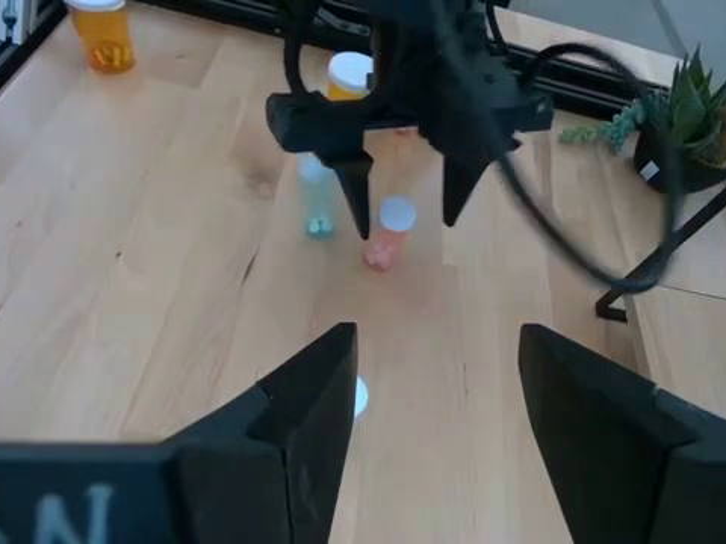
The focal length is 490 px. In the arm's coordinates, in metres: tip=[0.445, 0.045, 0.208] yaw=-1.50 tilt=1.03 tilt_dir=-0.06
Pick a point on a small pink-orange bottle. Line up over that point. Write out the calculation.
Small pink-orange bottle: pixel (392, 231)
Going straight down, the gripper lands at: (333, 529)
Offset right in the picture: about 0.019 m
Offset up in the picture: about 0.170 m
Picture right, in the arm's axes = (cos(yaw), sin(yaw)) = (cos(-1.50), sin(-1.50)) = (0.071, -0.997)
Picture up, in the arm's axes = (-sin(yaw), cos(yaw)) = (0.997, 0.071)
Move = offset right * picture right + offset up * picture up = 0.019 * (0.071, -0.997) + 0.170 * (0.997, 0.071) = (0.171, -0.007) m
Target = tip + move = (0.445, 0.045) + (0.171, -0.007) = (0.616, 0.038) m
Distance to move = sqrt(0.171^2 + (-0.007)^2) = 0.171 m
Lined up already (within 0.02 m)? 0.171 >= 0.02, so no
